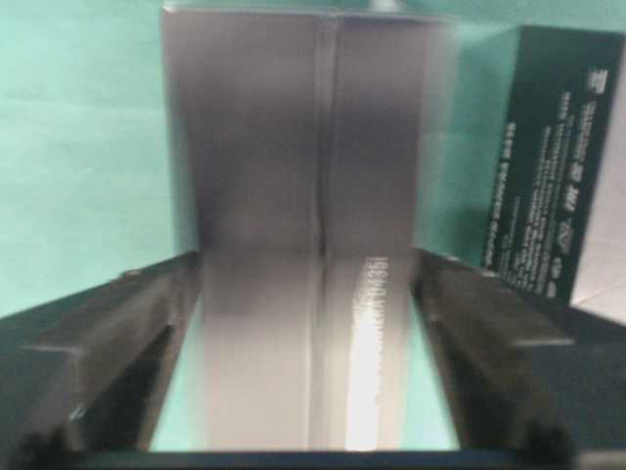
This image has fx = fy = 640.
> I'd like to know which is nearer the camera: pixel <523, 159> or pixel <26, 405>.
Looks like pixel <26, 405>.
